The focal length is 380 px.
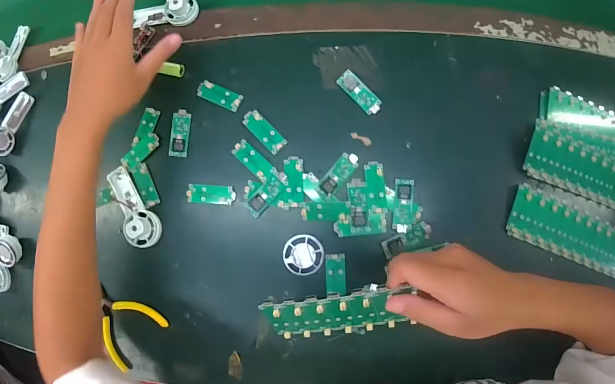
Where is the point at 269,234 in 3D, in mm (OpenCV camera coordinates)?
(-37, 42, 377)

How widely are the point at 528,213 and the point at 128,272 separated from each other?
0.439 metres

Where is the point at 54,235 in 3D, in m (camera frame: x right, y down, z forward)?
(-0.212, 0.038, 0.272)

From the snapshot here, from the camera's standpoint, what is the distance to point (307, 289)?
37.5 cm

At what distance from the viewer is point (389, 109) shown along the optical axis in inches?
14.91

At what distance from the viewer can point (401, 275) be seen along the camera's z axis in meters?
0.265

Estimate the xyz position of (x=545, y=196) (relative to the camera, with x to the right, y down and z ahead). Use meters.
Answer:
(0.255, 0.005, 0.350)

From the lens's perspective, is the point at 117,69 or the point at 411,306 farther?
the point at 117,69

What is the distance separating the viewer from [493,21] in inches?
14.93

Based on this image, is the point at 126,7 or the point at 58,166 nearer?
the point at 58,166

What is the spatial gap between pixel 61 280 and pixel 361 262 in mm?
278

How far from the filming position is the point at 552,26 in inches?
14.62

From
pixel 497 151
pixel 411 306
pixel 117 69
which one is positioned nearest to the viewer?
pixel 411 306

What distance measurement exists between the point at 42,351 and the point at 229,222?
0.230 m

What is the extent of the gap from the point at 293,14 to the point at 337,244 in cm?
25.4

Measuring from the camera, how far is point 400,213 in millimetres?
367

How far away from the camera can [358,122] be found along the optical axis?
382 mm

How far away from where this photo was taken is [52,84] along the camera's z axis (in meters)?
0.418

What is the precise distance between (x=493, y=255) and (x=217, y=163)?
1.003 feet

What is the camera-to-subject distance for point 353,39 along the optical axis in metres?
0.390

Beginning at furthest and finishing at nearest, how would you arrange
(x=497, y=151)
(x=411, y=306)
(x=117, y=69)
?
(x=497, y=151) > (x=117, y=69) > (x=411, y=306)

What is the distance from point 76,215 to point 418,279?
0.914 ft

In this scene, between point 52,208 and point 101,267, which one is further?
point 101,267
